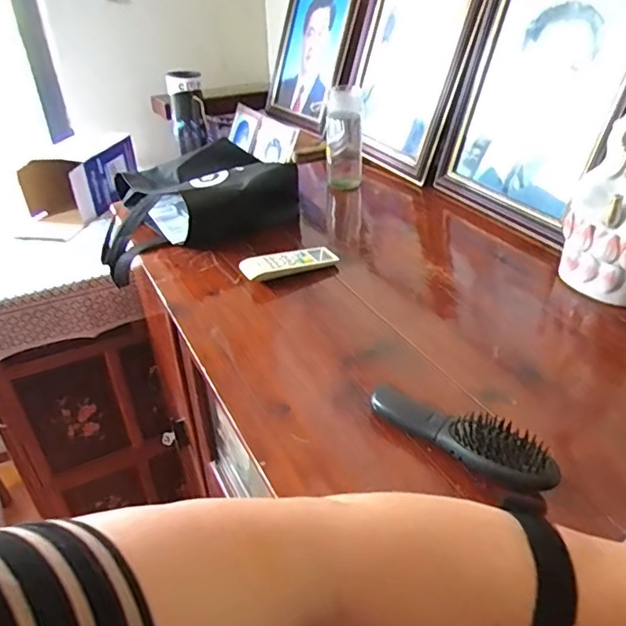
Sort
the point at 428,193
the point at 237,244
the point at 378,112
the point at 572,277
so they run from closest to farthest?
the point at 572,277 < the point at 237,244 < the point at 428,193 < the point at 378,112

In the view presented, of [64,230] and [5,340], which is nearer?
[5,340]

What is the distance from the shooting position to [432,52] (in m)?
1.226

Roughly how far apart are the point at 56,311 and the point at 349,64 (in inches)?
34.21

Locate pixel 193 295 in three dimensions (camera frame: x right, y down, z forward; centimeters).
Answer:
(-16.2, -2.4, 70.7)

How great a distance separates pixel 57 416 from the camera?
1.207 meters

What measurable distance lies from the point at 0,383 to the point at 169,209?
1.808ft

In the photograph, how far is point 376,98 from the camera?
1318 millimetres

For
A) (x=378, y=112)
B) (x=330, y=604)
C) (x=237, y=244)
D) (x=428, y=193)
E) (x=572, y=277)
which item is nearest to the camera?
(x=330, y=604)

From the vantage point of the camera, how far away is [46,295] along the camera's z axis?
3.334 feet

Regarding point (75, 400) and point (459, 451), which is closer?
point (459, 451)

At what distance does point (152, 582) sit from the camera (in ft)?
0.684

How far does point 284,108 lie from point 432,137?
1.859ft

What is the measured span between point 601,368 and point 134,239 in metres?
0.709

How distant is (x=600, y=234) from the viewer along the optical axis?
0.632 m

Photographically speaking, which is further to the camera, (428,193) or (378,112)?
(378,112)

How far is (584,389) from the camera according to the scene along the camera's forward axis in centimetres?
72.6

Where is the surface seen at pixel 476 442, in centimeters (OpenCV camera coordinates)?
(13.4, 10.6, 42.7)

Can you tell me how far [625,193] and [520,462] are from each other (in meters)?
0.389

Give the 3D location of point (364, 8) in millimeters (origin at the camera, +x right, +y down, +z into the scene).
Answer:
(118, -700, 1201)

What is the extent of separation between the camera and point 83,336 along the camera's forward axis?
1.109 meters

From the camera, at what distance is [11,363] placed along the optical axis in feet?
3.547

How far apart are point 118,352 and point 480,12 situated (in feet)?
3.250
